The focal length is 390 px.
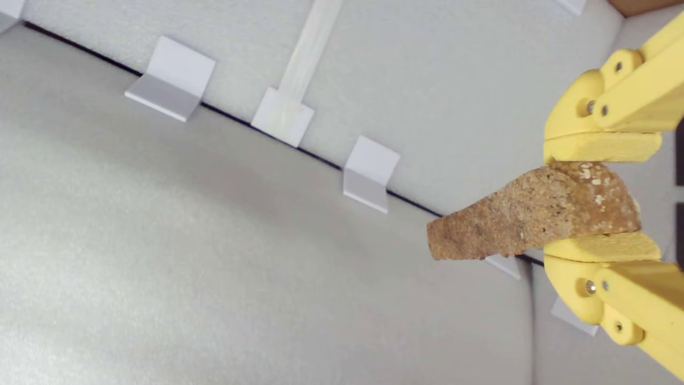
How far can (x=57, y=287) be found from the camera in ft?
1.15

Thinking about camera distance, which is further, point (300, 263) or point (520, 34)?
point (520, 34)

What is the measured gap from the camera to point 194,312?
38.3 centimetres

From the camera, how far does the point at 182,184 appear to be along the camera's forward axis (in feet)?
1.41

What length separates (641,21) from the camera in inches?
24.43

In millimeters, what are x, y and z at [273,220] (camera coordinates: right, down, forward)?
(-66, 21, 458)

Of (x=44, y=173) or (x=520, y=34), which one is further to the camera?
(x=520, y=34)

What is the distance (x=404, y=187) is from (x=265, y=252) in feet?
0.86

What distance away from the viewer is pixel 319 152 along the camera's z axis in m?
0.56

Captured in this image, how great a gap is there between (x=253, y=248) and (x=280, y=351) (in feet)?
0.36

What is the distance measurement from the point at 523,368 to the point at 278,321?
339 millimetres

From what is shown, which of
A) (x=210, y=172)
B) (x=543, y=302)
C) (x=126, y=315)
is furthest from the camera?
(x=543, y=302)

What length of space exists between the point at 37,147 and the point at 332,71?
0.36 m

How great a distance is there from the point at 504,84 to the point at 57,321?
64.1 centimetres

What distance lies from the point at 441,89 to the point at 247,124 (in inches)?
11.52

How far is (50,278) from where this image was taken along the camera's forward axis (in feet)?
1.15

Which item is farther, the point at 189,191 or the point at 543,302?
the point at 543,302

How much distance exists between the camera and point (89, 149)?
0.41m

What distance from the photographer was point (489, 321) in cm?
52.9

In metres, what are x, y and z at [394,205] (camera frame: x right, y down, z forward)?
(0.093, 0.005, 0.574)

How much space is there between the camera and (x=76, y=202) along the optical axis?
1.242 feet

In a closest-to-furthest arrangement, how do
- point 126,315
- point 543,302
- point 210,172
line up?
1. point 126,315
2. point 210,172
3. point 543,302

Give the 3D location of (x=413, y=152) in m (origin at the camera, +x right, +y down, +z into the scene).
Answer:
(0.126, -0.076, 0.599)
